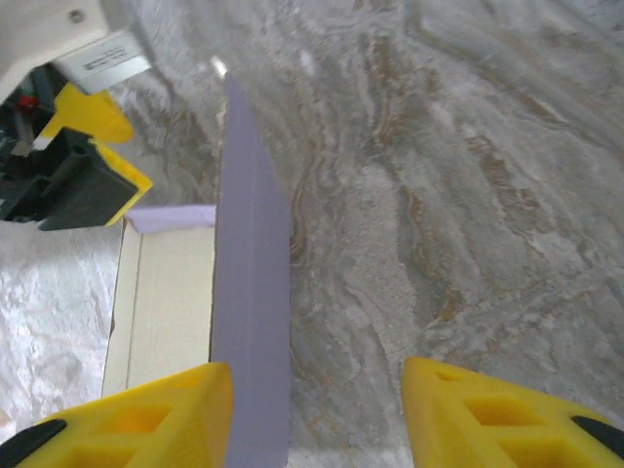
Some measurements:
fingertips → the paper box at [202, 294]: 27.6cm
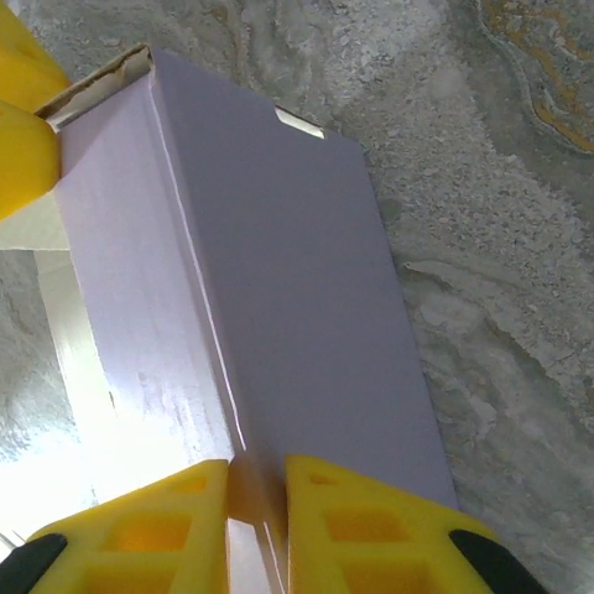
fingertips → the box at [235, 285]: 3.9cm
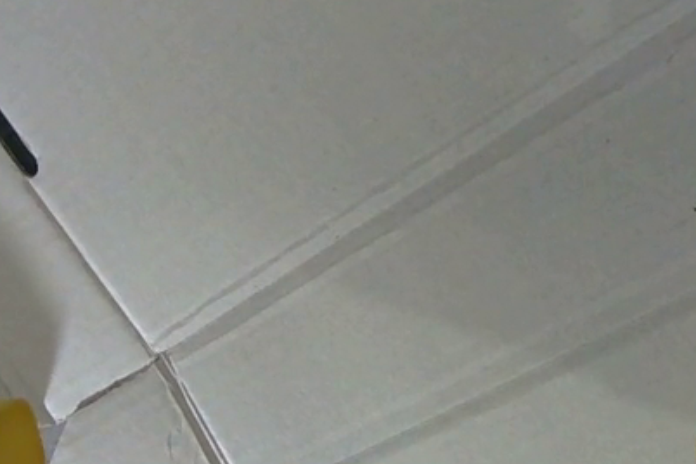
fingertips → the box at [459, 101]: 5.9cm
